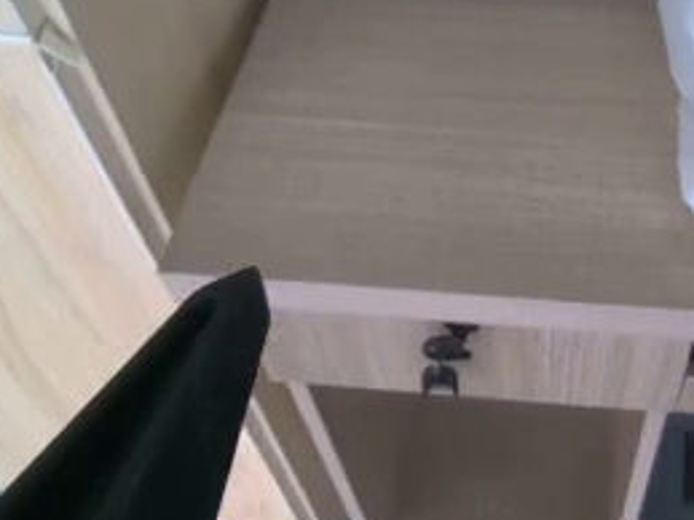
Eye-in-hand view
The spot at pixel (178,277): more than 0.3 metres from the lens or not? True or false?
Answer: True.
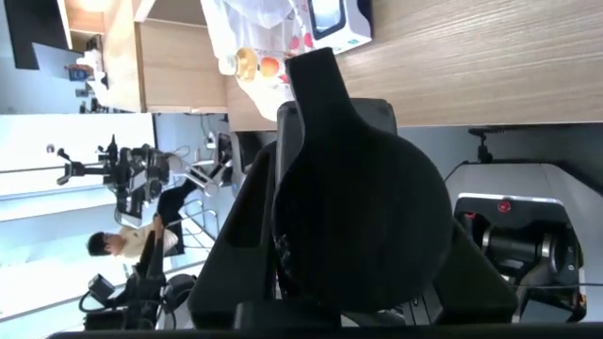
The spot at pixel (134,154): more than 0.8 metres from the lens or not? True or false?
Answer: True.
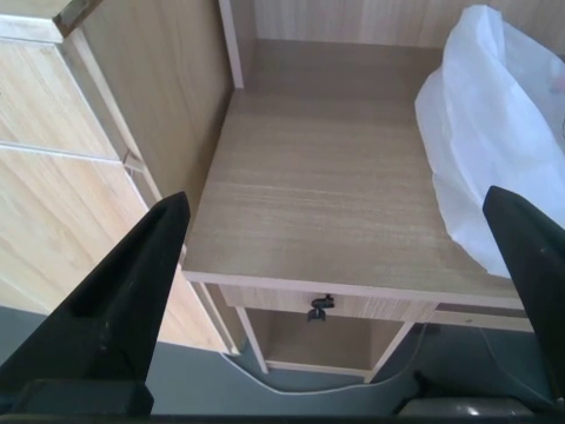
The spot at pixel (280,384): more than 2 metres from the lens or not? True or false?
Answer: False.
